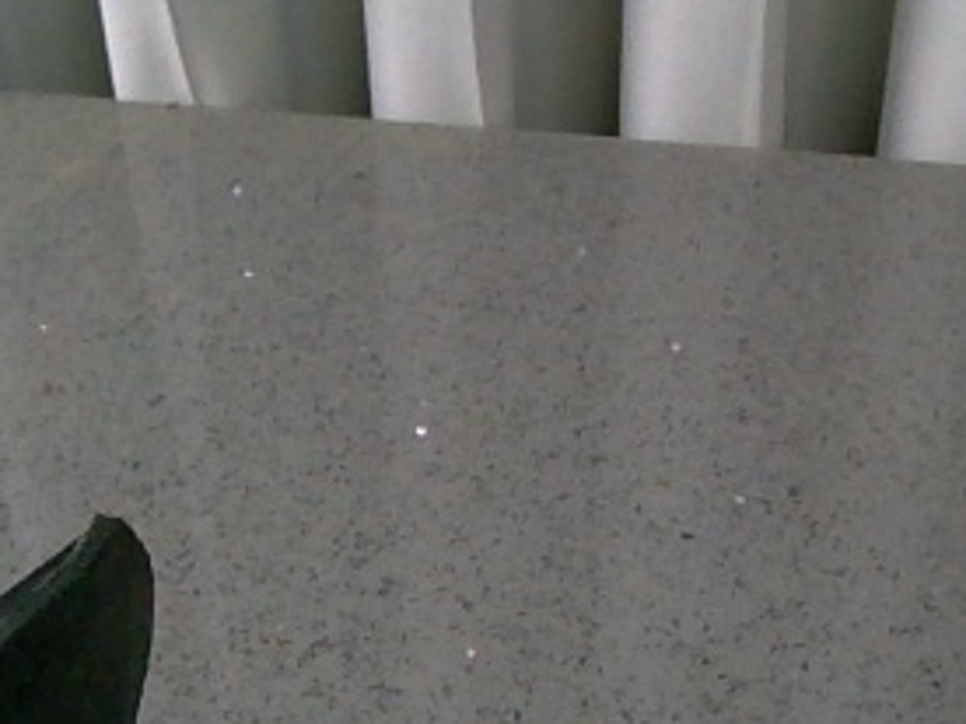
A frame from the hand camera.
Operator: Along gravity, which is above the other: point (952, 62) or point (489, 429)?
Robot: point (952, 62)
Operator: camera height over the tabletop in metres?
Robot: 0.306
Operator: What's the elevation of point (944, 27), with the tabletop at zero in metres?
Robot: 0.068
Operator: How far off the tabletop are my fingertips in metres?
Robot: 0.235
